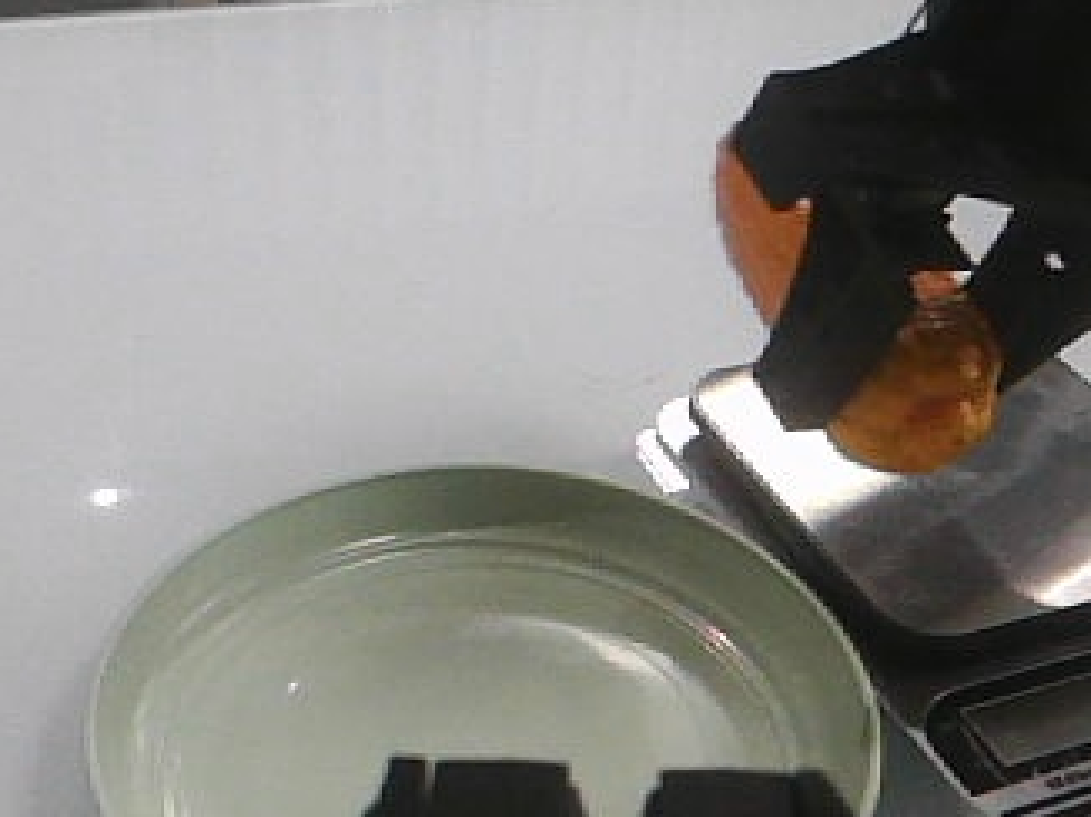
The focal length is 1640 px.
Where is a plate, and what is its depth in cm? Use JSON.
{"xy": [426, 611], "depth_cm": 46.9}
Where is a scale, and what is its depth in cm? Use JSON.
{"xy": [1065, 624], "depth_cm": 45.3}
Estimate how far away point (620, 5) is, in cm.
92.7
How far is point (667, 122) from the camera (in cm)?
79.7
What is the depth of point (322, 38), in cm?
85.0
